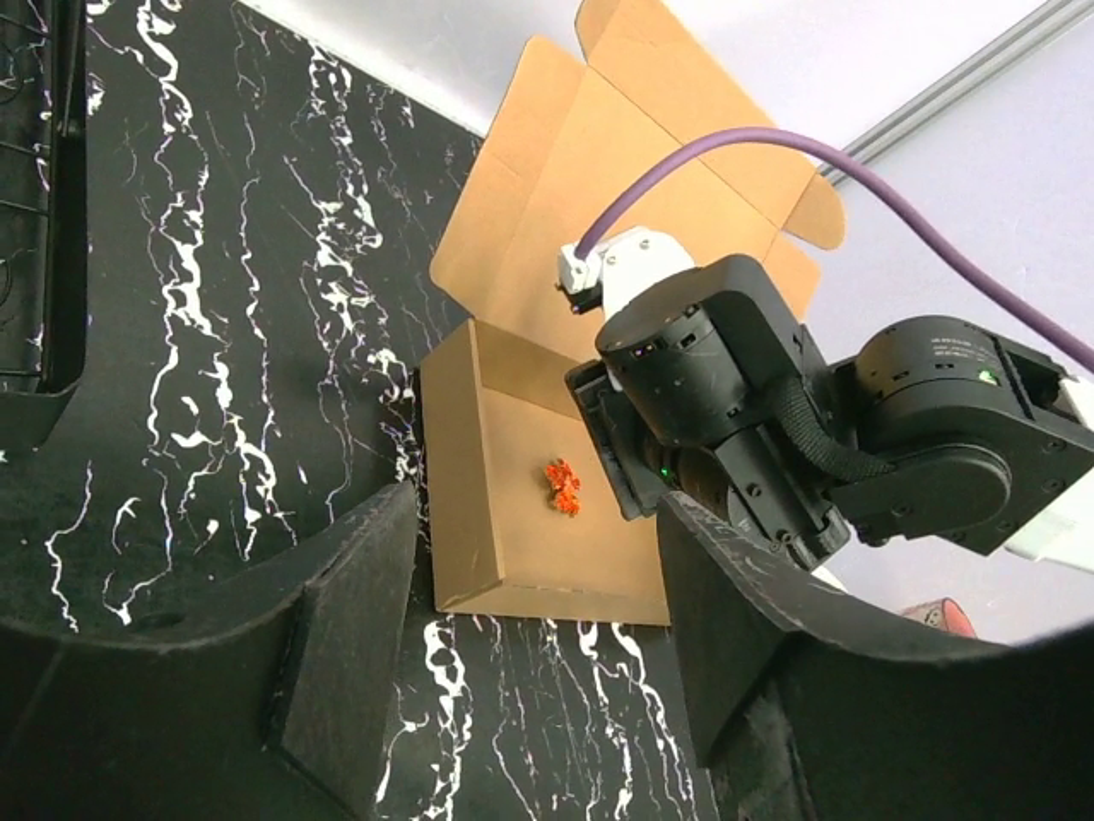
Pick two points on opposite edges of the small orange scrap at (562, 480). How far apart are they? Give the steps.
Real size: about 4.7 cm
Edge pixels: (558, 459), (571, 517)
Size in the image = sqrt((571 - 558)^2 + (517 - 459)^2) = 59 px
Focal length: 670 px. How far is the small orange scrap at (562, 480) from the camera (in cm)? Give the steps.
Distance from the camera = focal length * real size / size in the image = 670 * 4.7 / 59 = 53.4 cm
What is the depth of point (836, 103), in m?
0.83
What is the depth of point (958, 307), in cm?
79.5
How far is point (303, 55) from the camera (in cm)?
55.4
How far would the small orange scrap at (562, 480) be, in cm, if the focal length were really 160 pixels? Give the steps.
Distance from the camera = focal length * real size / size in the image = 160 * 4.7 / 59 = 12.7 cm
